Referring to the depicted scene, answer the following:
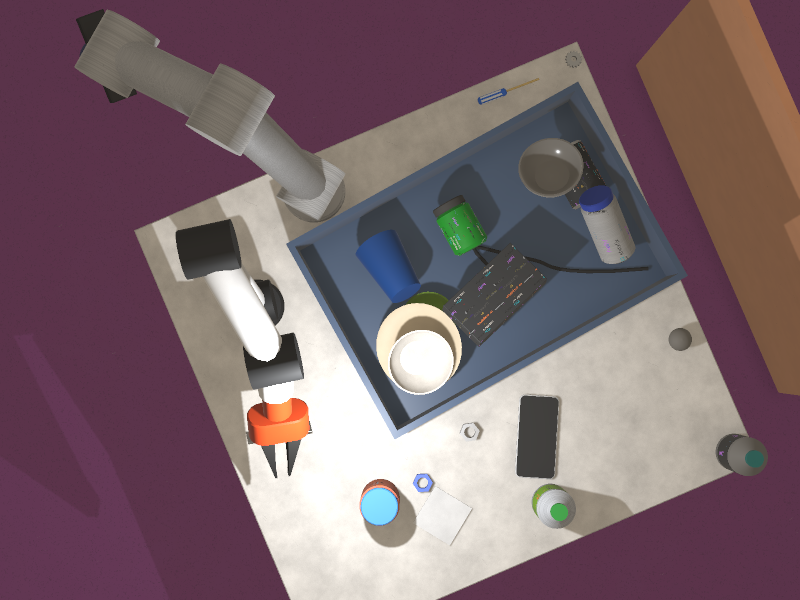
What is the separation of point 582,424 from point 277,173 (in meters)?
0.781

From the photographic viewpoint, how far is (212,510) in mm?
3351

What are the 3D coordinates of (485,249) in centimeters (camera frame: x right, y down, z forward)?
(16.0, -9.4, 255.9)

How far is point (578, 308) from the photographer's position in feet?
8.403

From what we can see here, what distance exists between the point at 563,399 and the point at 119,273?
1.308m

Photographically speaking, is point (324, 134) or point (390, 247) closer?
point (390, 247)

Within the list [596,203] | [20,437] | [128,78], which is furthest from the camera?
[20,437]

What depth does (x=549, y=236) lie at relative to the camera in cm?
256.6

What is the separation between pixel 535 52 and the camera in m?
3.383

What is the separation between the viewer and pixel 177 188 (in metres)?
3.375

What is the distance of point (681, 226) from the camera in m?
3.370

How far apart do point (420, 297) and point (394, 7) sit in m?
1.111

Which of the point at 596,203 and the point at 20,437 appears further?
the point at 20,437

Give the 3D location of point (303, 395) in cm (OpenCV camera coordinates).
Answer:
(-18.1, 17.9, 256.0)

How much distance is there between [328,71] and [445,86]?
292 millimetres

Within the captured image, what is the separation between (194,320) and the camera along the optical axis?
2.565 m

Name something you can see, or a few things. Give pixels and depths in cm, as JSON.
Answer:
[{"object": "bottle", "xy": [553, 506], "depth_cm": 240.2}, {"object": "jar", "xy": [606, 224], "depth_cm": 245.1}]

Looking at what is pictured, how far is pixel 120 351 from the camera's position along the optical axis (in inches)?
132.40
